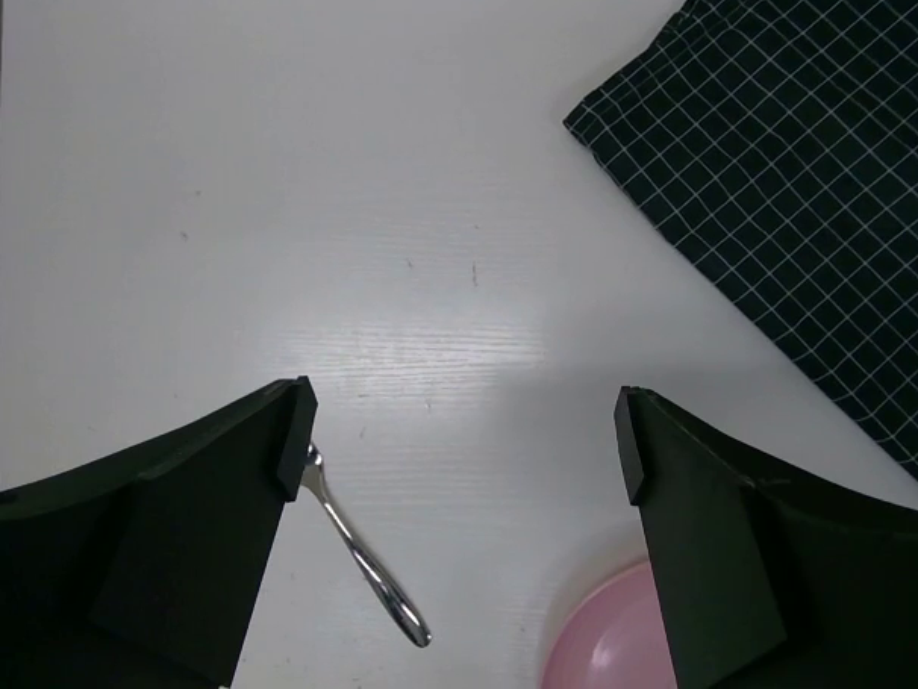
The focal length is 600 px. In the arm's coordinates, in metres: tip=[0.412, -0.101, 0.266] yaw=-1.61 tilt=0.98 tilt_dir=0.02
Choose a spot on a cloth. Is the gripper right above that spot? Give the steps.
Cloth: at (785, 132)
Going straight down, the gripper lands at: (511, 391)
Error right in the picture ≈ 0.176 m
Error up in the picture ≈ 0.166 m
Picture right, in the arm's axes = (cos(yaw), sin(yaw)) = (cos(-1.61), sin(-1.61)) = (-0.039, -0.999)
Picture up, in the arm's axes = (-sin(yaw), cos(yaw)) = (0.999, -0.039)
Move = error right * picture right + error up * picture up = 0.176 * (-0.039, -0.999) + 0.166 * (0.999, -0.039) = (0.159, -0.182) m
Target = tip + move = (0.412, -0.101) + (0.159, -0.182) = (0.571, -0.283) m
Length of the move = sqrt(0.159^2 + (-0.182)^2) = 0.242 m
Lined up (within 0.02 m)? 0.242 >= 0.02, so no
